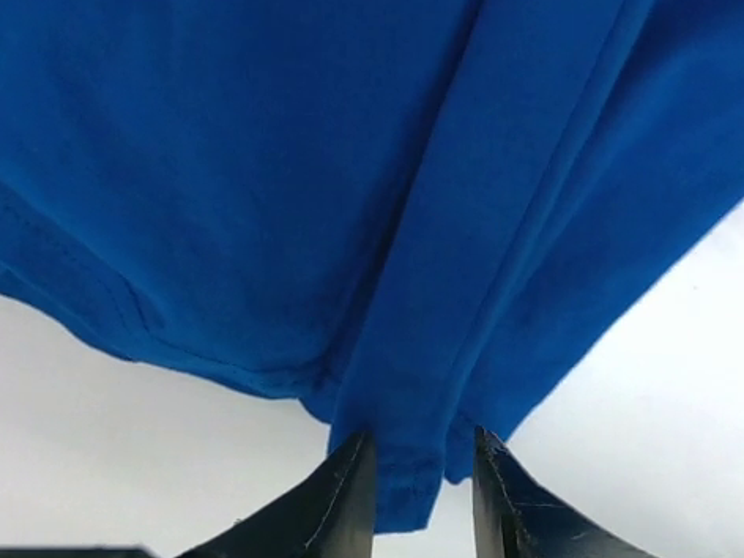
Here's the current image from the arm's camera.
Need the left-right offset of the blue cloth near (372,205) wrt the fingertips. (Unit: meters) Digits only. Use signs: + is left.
0.011

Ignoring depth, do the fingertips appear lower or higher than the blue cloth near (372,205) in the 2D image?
lower

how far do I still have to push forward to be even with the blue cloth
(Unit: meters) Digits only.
0.029

